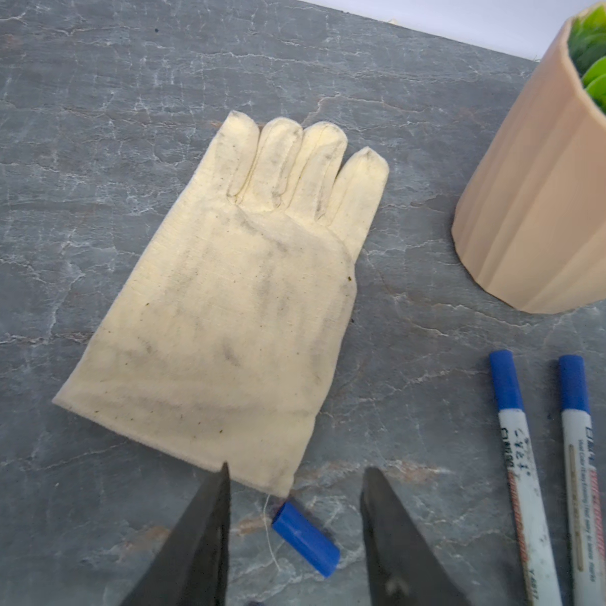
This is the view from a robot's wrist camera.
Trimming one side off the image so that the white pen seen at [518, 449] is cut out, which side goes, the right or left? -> Right
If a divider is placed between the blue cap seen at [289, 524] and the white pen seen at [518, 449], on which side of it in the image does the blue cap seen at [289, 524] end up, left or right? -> Left
